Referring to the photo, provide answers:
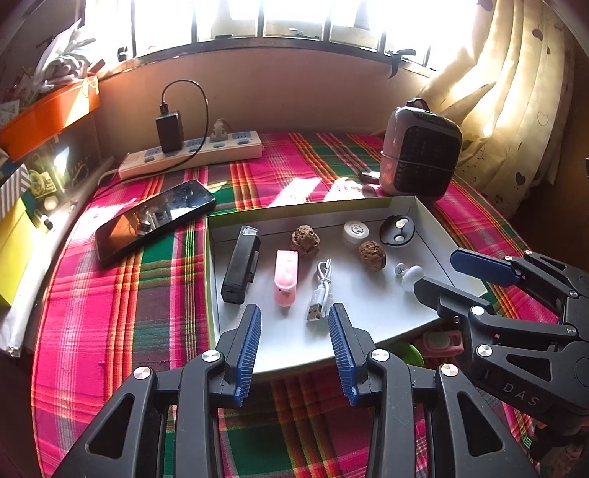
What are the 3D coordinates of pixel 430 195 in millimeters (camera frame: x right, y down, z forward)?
(199, -65, 301)

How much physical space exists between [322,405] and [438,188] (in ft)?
1.02

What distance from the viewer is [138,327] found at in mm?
159

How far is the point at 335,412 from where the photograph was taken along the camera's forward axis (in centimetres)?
12.9

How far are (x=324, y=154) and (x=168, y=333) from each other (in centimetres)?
36.8

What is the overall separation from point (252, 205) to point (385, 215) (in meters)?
0.16

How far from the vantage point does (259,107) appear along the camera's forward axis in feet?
1.47

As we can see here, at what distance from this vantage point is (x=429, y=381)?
2.45 inches

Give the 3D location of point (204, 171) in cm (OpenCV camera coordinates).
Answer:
(-14.0, -10.7, 34.0)

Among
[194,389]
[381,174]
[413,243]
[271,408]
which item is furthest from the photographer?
[381,174]

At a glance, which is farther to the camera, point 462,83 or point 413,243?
point 462,83

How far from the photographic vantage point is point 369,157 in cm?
41.7

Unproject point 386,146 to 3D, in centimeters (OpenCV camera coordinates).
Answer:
(12.1, -12.4, 27.9)

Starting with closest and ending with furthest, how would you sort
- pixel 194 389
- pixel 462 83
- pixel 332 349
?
pixel 194 389, pixel 332 349, pixel 462 83

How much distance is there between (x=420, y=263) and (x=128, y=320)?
294 millimetres

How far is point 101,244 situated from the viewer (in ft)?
0.67

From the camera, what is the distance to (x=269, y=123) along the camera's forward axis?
1.560 ft

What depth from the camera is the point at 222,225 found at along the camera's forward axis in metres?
0.22

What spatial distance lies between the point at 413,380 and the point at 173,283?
20.1cm

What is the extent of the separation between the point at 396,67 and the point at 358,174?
329 mm

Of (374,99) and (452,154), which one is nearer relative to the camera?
(452,154)

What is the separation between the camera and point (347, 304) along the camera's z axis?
19.1 cm

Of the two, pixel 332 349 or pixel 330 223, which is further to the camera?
pixel 330 223
